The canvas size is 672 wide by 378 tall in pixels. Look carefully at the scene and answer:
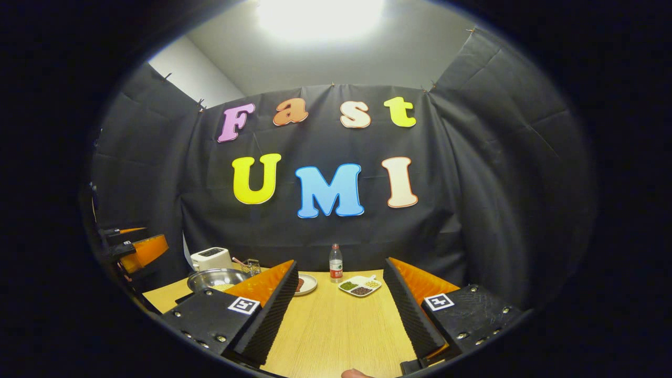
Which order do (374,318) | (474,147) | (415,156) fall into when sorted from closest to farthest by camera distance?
1. (374,318)
2. (474,147)
3. (415,156)

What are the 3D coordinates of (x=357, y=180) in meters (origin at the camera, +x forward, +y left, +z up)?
(0.868, -0.105, 0.073)

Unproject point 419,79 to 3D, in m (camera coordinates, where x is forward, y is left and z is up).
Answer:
(1.693, -1.174, 1.847)

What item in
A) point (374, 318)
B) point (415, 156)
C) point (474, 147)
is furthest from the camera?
point (415, 156)

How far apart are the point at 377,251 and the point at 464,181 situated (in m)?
0.609

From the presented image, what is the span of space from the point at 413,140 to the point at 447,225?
55.8cm

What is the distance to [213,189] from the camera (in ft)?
2.824

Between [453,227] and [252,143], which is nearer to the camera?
[453,227]

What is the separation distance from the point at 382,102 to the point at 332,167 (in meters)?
0.596

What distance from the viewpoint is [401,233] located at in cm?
80.5

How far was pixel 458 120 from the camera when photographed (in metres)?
0.676

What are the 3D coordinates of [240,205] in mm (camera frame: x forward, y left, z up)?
(892, 578, -86)

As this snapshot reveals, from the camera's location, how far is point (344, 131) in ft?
2.966

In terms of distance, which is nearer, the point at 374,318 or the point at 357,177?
the point at 374,318

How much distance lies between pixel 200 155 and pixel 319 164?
0.850 metres

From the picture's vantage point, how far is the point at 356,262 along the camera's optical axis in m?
0.821

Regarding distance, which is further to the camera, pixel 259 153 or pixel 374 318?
pixel 259 153

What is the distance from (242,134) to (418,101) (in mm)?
1202

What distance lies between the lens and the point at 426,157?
0.831 metres

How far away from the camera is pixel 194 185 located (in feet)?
2.669

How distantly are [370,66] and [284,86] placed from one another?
4.473 ft

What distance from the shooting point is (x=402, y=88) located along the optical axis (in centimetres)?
91.0

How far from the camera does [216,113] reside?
0.911m
